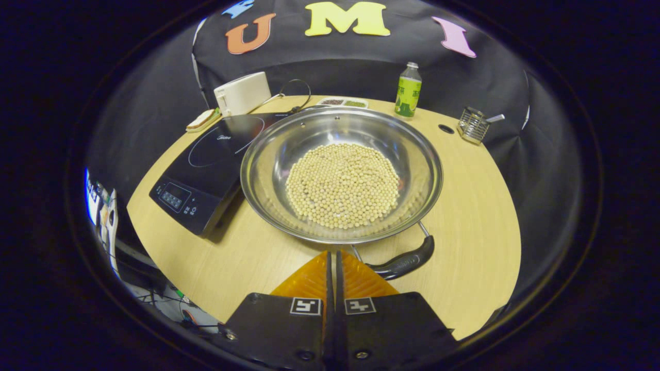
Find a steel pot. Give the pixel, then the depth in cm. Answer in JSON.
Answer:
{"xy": [340, 175], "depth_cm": 26.0}

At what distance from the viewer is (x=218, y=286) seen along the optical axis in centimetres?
15.6

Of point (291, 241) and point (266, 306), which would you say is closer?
point (266, 306)

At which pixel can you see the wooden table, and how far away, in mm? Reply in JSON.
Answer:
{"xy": [464, 216], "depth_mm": 210}

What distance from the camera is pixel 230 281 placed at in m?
0.166

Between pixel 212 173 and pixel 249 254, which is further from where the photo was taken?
pixel 212 173

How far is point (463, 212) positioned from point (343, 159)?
23.9cm

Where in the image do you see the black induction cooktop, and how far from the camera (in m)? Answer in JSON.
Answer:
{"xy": [206, 159], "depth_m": 0.252}

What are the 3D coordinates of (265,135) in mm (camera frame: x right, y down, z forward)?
(-105, -98, 239)

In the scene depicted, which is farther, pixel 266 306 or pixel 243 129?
pixel 243 129

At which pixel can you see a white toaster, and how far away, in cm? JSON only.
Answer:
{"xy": [241, 93], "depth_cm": 41.5}

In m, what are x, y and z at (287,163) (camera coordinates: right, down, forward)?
(-0.073, -0.050, 0.269)

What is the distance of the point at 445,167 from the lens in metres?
0.287

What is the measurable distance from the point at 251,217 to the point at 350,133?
24.0 cm

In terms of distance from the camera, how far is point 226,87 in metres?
0.362

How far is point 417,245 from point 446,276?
7.3 cm

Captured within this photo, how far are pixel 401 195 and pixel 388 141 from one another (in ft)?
0.374

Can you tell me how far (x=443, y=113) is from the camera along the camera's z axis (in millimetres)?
562

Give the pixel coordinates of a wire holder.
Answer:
(473, 125)

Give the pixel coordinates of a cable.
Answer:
(310, 91)

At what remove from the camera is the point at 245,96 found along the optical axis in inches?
17.32

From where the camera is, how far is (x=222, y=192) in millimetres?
202

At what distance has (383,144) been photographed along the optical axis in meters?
0.276
